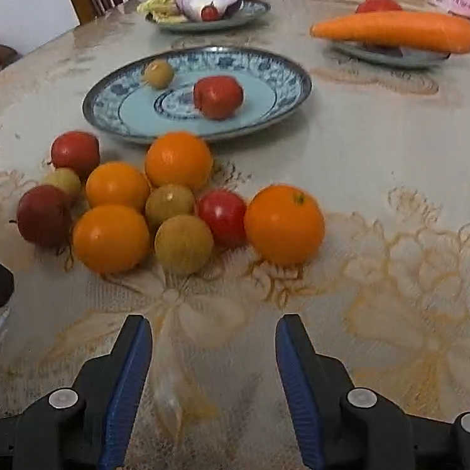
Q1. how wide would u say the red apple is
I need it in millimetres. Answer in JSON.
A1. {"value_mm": 35}

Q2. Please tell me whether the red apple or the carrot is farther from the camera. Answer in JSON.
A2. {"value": "carrot"}

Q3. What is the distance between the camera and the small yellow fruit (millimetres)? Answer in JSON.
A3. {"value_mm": 301}

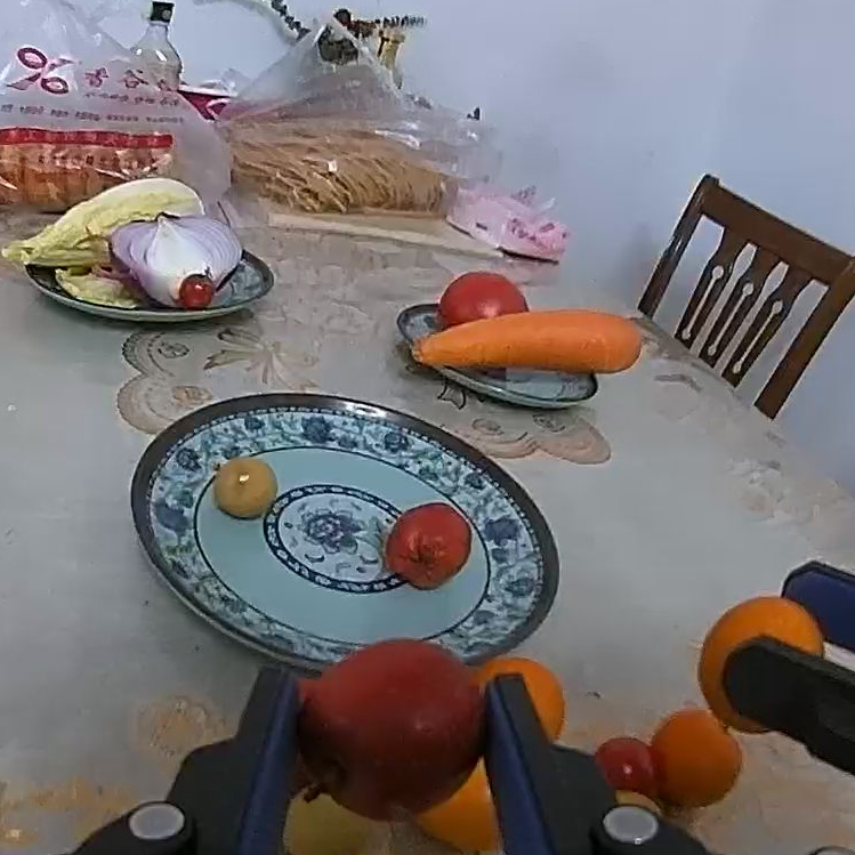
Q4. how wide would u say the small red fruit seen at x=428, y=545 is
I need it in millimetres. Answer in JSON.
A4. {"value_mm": 32}

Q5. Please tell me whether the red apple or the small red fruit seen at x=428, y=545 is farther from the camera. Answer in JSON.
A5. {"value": "small red fruit"}

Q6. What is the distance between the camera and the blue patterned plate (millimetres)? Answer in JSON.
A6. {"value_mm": 246}

